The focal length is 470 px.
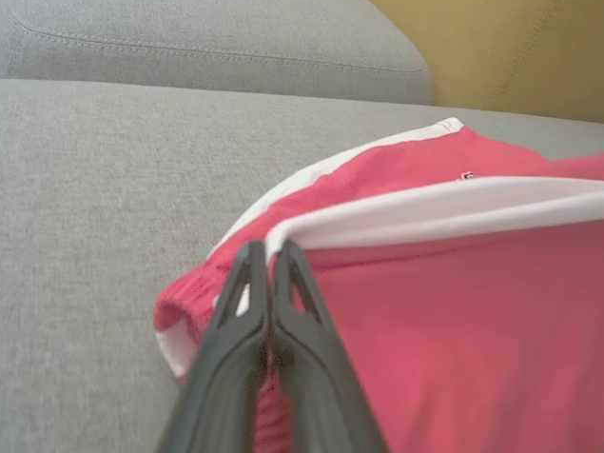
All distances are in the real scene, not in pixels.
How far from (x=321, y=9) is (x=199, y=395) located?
0.619 metres

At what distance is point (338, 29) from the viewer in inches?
23.11

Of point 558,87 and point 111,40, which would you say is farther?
point 558,87

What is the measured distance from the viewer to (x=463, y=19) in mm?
655

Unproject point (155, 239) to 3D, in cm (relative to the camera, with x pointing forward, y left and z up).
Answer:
(21.2, 6.8, -0.6)

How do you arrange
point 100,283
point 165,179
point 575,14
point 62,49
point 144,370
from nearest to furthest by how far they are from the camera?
point 144,370
point 100,283
point 165,179
point 62,49
point 575,14

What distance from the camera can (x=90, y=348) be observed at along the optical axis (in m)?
0.166

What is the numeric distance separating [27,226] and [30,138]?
7.5 cm

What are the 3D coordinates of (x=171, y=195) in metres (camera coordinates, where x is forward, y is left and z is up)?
(0.237, 0.068, 0.016)

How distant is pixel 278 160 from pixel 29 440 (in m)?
0.198

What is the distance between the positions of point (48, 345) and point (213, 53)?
15.86 inches

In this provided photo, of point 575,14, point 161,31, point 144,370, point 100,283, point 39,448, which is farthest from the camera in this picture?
point 575,14

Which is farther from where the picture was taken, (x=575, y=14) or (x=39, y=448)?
(x=575, y=14)

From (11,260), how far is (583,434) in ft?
0.792

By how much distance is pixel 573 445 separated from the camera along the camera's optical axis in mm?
183

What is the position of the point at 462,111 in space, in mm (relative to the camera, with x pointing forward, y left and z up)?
(467, -158, 113)

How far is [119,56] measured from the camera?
1.478 ft

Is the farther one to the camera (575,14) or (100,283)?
(575,14)

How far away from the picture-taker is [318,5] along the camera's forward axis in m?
0.608

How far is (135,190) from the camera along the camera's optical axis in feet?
0.767

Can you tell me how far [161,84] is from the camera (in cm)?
47.6

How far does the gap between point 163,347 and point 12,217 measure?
0.098 meters

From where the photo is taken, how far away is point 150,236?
0.213 m
